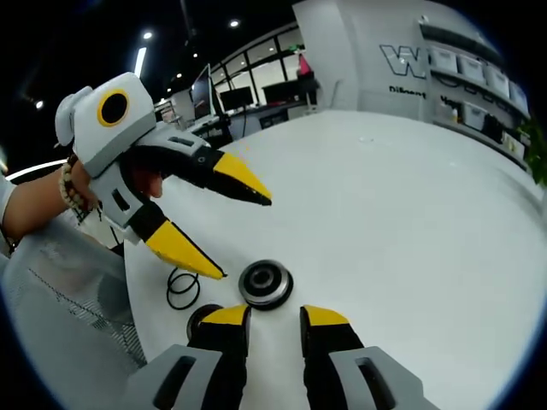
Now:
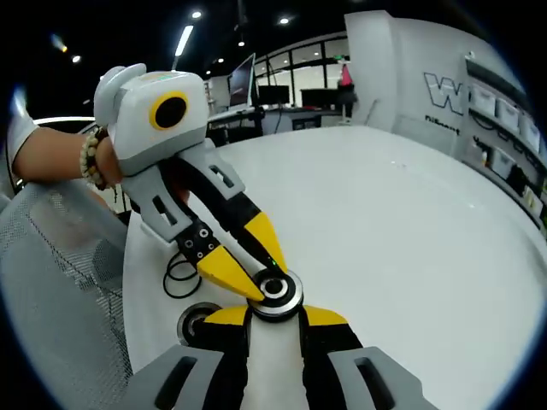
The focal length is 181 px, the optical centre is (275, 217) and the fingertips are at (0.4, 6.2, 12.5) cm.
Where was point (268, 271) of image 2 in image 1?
[255, 265]
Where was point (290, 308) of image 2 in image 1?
[279, 293]
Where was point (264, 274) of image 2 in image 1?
[251, 268]
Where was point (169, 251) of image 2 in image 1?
[167, 267]
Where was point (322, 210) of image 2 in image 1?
[298, 199]
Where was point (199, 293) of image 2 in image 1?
[200, 299]
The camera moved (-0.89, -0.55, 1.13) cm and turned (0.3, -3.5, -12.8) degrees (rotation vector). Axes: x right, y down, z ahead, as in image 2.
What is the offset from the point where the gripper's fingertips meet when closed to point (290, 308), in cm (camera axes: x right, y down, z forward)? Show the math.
In image 1: (279, 293)
Lens distortion: too large to triangulate
Depth by eye ≈ 11.1 cm
Right of the camera ≈ 1.0 cm
Down from the camera ≈ 6.1 cm
From the fingertips = (right, down, depth) - fingertips = (1.0, 6.1, 11.1) - (0.4, 6.2, 12.5) = (0.6, -0.1, -1.4) cm
Between the fingers? yes
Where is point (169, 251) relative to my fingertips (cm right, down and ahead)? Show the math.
In image 1: (167, 267)
Lens distortion: too large to triangulate
Depth by eye ≈ 18.2 cm
Right of the camera ≈ -12.3 cm
Down from the camera ≈ 4.0 cm
From the fingertips = (right, down, depth) - fingertips = (-12.3, 4.0, 18.2) - (0.4, 6.2, 12.5) = (-12.7, -2.2, 5.7) cm
Between the fingers? no
